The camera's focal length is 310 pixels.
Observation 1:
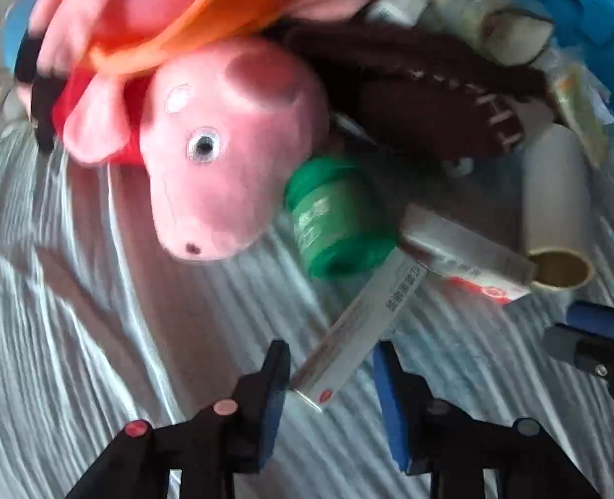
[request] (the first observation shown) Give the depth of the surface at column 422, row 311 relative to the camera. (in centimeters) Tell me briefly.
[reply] It's 13.9 cm away.
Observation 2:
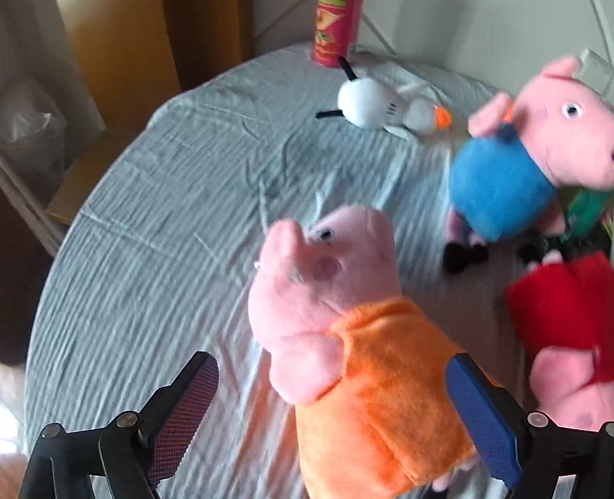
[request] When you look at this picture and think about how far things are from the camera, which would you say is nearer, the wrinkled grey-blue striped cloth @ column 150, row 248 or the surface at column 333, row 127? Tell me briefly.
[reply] The wrinkled grey-blue striped cloth @ column 150, row 248 is closer.
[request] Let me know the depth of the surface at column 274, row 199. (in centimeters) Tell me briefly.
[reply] Looks like 28.6 cm.
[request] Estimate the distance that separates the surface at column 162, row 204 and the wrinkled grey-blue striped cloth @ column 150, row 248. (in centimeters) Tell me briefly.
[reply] The distance is about 5.1 cm.
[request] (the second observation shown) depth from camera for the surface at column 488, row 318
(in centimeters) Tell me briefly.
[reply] That's 22.7 cm.
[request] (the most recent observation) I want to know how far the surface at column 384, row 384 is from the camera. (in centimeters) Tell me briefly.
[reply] The camera is 12.5 cm from the surface at column 384, row 384.
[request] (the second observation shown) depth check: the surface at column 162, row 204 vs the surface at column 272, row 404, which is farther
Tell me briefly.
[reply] It's the surface at column 162, row 204.
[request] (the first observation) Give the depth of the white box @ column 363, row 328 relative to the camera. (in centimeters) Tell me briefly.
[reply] That's 10.7 cm.
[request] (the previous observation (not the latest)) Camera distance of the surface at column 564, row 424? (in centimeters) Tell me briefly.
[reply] I'd say 10.5 cm.
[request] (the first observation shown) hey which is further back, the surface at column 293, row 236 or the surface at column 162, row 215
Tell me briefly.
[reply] The surface at column 293, row 236 is farther.
